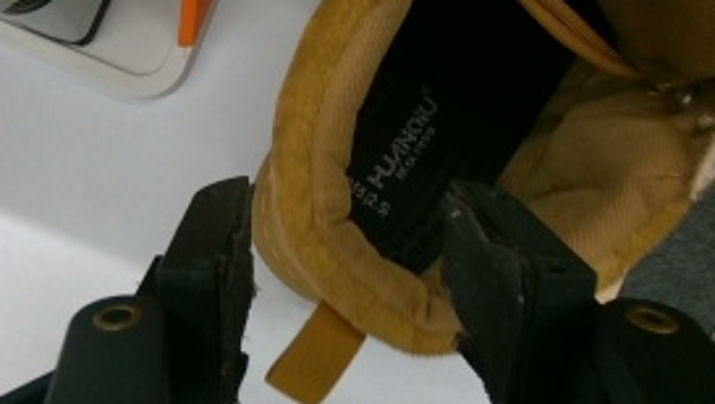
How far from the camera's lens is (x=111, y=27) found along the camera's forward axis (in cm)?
24.4

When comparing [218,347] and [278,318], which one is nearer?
[218,347]

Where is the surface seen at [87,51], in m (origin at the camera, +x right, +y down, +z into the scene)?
(-0.123, -0.068, 0.244)

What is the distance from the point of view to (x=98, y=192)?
0.853ft

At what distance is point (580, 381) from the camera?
0.247 ft

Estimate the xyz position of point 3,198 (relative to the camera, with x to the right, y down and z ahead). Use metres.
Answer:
(-0.169, -0.002, 0.254)

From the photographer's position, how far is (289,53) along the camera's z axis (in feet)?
0.87

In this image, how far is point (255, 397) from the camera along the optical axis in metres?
0.28

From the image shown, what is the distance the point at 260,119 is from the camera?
0.27m

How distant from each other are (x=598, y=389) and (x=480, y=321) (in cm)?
1.9

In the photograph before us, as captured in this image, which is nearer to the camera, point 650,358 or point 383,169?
point 650,358

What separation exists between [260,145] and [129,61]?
0.233ft

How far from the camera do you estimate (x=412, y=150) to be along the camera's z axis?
0.850 ft

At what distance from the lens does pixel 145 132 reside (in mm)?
260

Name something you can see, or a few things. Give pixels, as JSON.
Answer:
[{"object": "collar", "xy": [320, 253]}]

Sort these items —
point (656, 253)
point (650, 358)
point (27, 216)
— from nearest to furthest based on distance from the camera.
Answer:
point (650, 358), point (27, 216), point (656, 253)

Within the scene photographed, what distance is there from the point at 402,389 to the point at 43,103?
0.22 m

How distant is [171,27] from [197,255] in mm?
206
